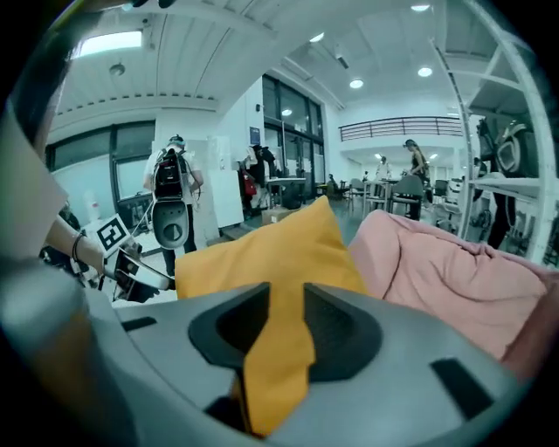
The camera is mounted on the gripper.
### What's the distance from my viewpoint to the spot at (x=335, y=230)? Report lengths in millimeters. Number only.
228

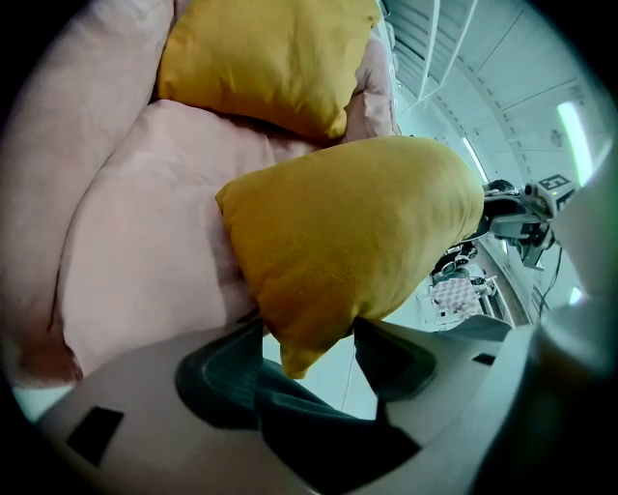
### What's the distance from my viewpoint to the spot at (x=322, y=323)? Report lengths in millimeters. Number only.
86

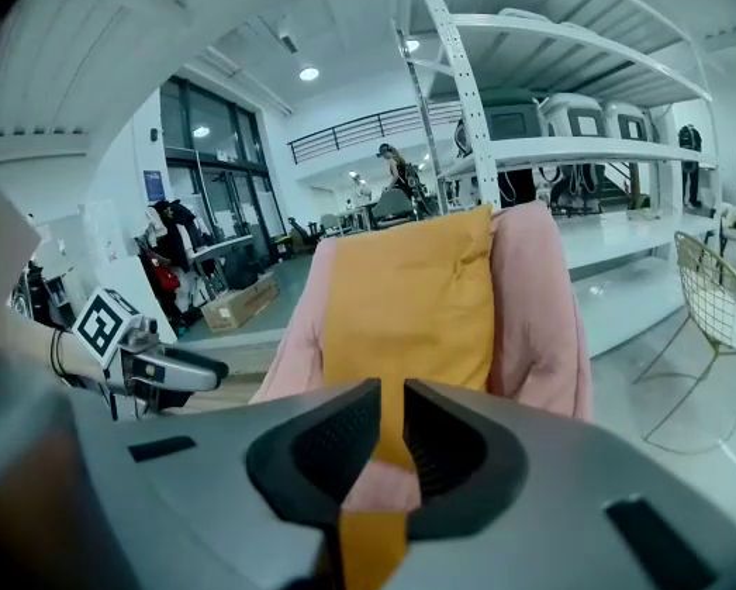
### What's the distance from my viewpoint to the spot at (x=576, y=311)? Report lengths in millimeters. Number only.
235

